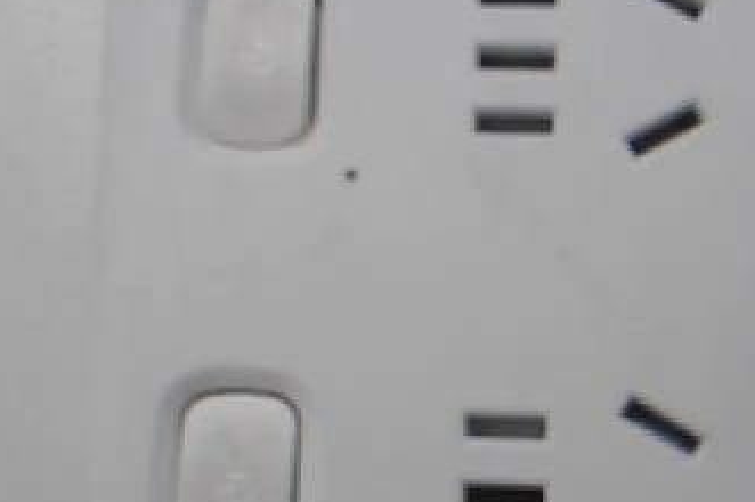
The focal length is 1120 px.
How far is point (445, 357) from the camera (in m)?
0.100
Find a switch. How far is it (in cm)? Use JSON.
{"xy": [240, 436], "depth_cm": 9.9}
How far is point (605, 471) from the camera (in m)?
0.097
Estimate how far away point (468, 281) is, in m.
0.101
